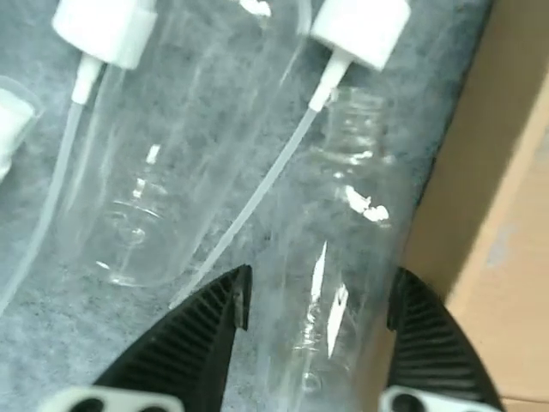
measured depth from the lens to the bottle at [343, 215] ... 5.5 inches.
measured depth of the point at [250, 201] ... 5.5 inches.
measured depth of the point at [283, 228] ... 5.7 inches.
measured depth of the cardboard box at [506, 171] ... 3.7 inches.
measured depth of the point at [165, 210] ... 5.6 inches.
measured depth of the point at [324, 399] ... 7.0 inches.
